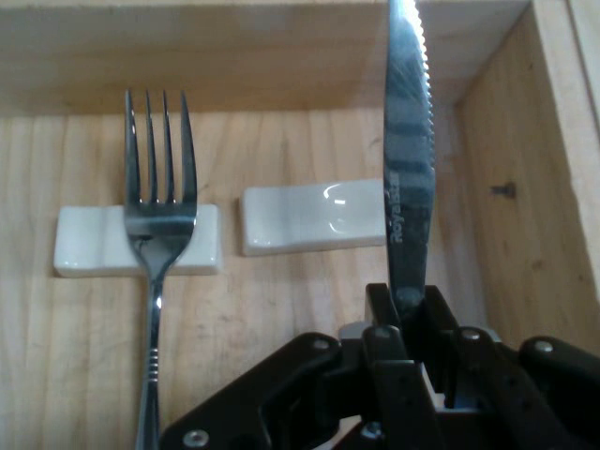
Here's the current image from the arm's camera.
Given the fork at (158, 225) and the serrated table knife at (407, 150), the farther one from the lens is the fork.
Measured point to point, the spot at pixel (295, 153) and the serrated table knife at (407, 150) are 149 mm apart.
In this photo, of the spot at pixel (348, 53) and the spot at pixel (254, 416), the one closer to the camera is the spot at pixel (254, 416).
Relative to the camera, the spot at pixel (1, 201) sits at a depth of 290 mm.
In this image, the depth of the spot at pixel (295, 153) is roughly 309 mm.
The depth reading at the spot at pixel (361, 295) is 287 mm.
